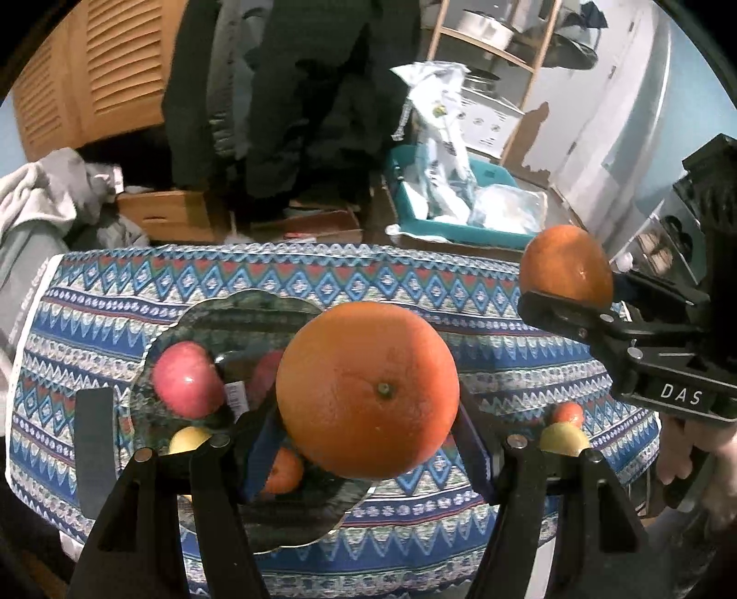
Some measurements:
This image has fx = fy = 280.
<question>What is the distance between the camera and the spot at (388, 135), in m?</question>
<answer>0.471 m</answer>
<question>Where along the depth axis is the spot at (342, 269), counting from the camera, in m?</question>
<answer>0.351 m</answer>
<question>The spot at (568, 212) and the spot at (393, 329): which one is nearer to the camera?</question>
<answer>the spot at (393, 329)</answer>
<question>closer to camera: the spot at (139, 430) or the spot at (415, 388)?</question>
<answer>the spot at (415, 388)</answer>
